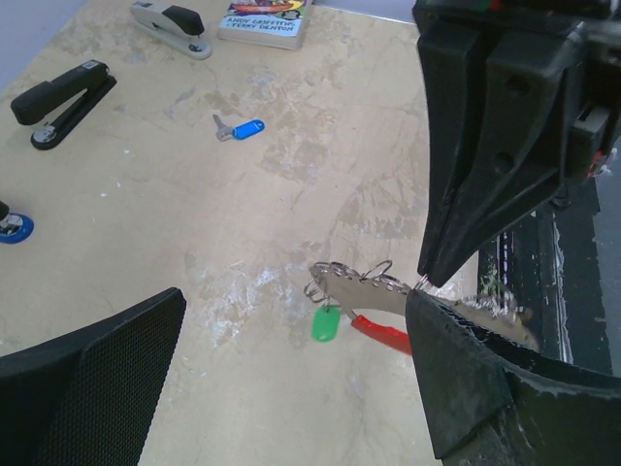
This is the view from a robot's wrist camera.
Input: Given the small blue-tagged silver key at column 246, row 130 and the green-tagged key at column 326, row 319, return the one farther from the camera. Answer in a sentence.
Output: My answer is the small blue-tagged silver key.
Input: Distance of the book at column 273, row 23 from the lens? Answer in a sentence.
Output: Its depth is about 62.2 cm.
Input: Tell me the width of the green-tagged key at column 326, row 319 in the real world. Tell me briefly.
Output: 2.7 cm or so.
